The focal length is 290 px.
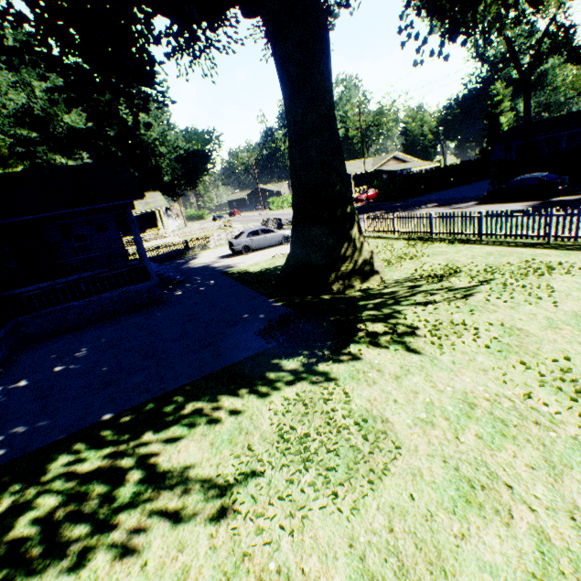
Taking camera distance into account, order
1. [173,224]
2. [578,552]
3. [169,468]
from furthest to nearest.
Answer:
1. [173,224]
2. [169,468]
3. [578,552]

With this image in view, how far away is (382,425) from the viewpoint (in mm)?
4524

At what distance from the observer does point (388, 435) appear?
4.35 meters

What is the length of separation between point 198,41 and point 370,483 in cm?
2180

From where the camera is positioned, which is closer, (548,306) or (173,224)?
(548,306)

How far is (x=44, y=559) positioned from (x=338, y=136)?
436 inches

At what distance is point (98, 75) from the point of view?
8.66m

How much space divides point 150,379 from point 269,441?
3921 millimetres

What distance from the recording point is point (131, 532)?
3.68 m

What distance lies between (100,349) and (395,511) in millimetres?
9447

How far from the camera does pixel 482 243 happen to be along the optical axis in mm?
12798

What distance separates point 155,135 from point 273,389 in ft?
122

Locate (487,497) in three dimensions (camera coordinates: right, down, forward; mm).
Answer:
(2236, 2353, 3319)

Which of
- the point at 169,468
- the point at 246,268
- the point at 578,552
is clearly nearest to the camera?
the point at 578,552

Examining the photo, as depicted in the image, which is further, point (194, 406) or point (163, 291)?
point (163, 291)

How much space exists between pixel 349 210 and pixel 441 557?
8990 millimetres

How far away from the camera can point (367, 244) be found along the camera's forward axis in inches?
416

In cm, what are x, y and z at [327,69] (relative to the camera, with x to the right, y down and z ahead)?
(109, -659, 873)

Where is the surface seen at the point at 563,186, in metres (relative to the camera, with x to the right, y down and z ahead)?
(18.23, -6.96, 19.57)

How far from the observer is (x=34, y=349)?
1051cm

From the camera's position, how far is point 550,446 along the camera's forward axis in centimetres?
375

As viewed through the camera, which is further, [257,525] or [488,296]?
[488,296]

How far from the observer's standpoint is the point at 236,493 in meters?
3.91
